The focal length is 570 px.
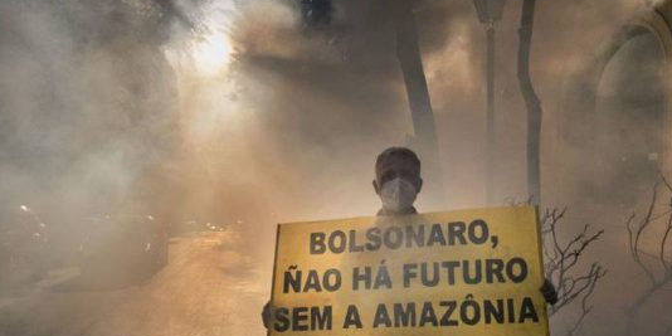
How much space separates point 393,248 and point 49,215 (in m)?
11.8

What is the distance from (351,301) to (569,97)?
8127mm

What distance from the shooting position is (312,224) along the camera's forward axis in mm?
2601

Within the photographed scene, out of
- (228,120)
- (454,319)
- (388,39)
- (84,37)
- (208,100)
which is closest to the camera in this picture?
(454,319)

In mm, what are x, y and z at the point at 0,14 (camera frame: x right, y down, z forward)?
(-7673, -3514, 13800)

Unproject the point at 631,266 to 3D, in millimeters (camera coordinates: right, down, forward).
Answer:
(3323, 1105, 6092)

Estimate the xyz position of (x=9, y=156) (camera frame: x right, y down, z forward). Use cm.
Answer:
(-922, -30, 1687)

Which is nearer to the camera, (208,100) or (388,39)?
(388,39)

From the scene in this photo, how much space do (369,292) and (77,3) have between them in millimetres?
15898

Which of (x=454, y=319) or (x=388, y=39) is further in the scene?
(x=388, y=39)

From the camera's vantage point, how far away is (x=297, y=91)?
40.9 feet

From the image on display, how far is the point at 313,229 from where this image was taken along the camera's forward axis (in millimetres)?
2600

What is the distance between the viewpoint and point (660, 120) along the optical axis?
7614 mm

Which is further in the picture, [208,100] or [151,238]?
[208,100]

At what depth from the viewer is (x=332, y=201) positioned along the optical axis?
1326 centimetres

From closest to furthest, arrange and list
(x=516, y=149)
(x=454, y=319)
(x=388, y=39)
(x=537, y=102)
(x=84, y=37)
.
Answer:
(x=454, y=319)
(x=537, y=102)
(x=388, y=39)
(x=516, y=149)
(x=84, y=37)

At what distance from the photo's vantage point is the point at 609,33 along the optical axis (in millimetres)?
8381

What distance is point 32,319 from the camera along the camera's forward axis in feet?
22.4

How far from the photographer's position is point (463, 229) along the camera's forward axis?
7.90 feet

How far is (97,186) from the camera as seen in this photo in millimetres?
20444

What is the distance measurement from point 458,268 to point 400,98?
8520mm

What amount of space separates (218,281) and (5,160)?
10.5m

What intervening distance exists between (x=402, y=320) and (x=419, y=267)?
0.24m
